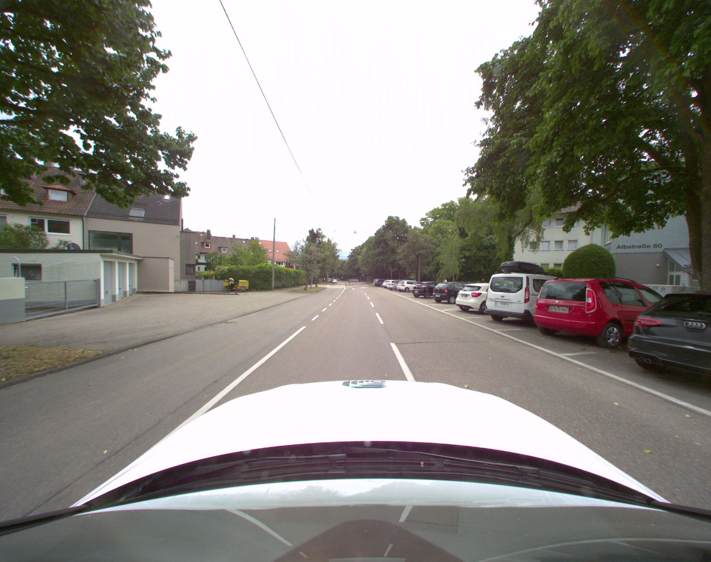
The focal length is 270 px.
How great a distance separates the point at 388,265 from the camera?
6240 centimetres

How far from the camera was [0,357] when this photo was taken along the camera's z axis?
4.44 m

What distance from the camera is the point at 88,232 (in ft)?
82.3

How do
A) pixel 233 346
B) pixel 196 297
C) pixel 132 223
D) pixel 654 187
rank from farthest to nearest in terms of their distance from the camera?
1. pixel 132 223
2. pixel 196 297
3. pixel 654 187
4. pixel 233 346

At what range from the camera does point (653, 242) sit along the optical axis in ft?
58.2

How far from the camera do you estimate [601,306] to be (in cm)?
610

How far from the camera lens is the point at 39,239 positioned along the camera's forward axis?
21935 mm

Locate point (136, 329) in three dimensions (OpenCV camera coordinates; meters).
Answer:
(-6.61, 1.47, 7.84)

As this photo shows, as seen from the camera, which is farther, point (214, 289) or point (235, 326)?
point (214, 289)

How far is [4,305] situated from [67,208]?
81.7 feet

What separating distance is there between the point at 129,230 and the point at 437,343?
32718 mm

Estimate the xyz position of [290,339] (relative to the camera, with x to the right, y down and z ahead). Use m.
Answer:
(-1.84, 1.54, 6.96)

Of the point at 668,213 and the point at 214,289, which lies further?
the point at 214,289

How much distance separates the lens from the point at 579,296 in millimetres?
6430

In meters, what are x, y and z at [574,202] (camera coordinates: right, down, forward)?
(8.71, -3.09, 10.80)

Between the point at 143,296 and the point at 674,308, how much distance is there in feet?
76.6

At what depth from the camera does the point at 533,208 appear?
492 inches

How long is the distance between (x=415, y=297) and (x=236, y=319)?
15.4 meters

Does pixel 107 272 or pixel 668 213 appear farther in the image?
pixel 107 272

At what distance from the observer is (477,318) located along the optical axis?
1066 cm

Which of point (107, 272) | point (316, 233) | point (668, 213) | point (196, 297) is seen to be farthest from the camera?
point (316, 233)

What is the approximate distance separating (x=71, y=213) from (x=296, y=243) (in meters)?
20.2

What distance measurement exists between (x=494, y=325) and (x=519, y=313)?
0.86m
